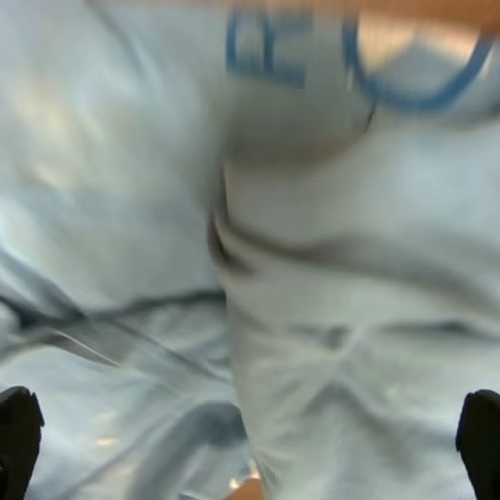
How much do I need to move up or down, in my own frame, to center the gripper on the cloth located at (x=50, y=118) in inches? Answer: up 1.7 in
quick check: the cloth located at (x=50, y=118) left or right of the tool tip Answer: left
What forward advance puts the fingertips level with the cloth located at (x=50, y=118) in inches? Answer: 4.4 in
